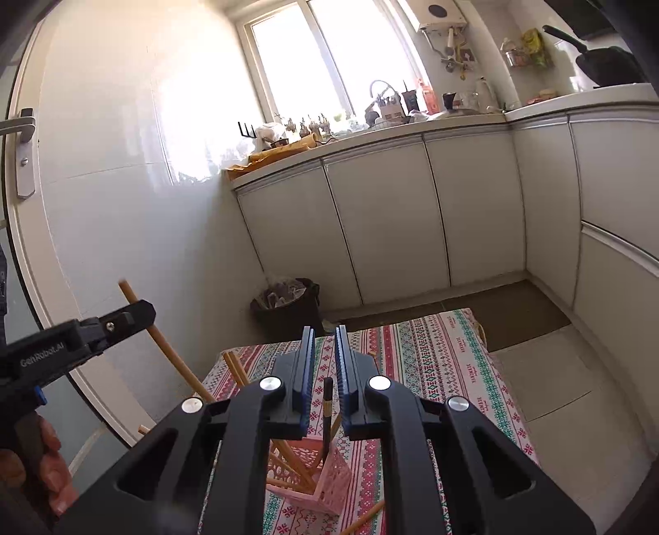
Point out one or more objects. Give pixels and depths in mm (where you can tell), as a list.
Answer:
- dark chopstick [328,408]
- light wooden chopstick [173,354]
- metal handle [25,157]
- pink slotted basket [330,469]: 193 mm

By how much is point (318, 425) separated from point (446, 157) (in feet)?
3.092

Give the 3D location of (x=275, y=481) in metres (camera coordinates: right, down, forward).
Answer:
(-0.050, 0.214, 0.190)

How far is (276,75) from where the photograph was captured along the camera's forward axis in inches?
52.92

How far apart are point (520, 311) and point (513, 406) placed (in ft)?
2.461

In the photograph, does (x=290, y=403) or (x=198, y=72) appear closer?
(x=290, y=403)

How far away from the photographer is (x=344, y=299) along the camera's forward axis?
3.691 ft

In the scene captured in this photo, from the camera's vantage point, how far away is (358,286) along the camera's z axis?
1085mm

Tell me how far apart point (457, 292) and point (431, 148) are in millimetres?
627

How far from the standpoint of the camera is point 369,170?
88.9 centimetres

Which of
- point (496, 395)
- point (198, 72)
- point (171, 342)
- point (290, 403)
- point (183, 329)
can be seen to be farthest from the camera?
point (198, 72)

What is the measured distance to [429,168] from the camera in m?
0.840

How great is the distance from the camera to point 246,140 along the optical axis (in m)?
1.186

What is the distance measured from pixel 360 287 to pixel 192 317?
686mm

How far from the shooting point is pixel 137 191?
20.64 inches

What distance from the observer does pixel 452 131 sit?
2.510ft

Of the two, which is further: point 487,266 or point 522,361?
point 487,266

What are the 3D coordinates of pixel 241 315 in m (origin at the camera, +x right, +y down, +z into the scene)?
(-0.310, 0.160, 0.910)
